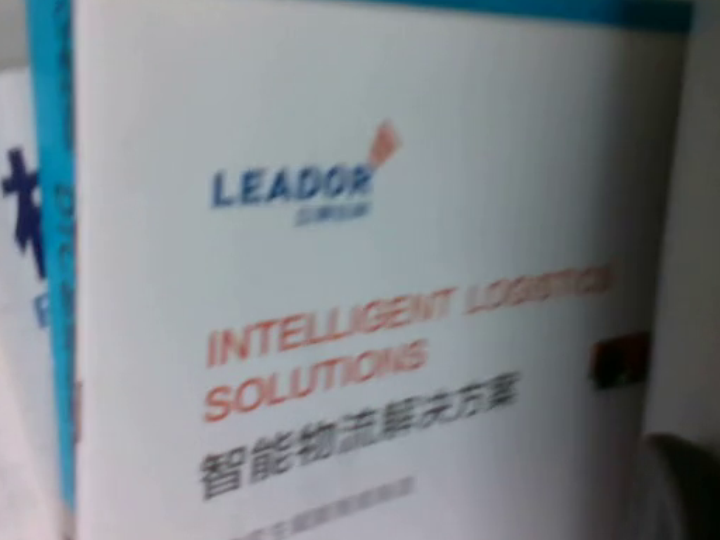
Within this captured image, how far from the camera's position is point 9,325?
6.25 inches

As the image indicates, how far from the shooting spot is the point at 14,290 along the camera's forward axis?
157mm

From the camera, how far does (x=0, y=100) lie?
0.478 ft

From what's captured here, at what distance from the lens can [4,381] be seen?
0.530ft

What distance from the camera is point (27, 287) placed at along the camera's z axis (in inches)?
6.21

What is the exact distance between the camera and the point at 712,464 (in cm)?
10.4

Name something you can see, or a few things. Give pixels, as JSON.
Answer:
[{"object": "white LEADOR brochure", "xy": [364, 266]}]

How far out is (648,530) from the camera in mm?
105

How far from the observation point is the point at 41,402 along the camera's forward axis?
0.542ft
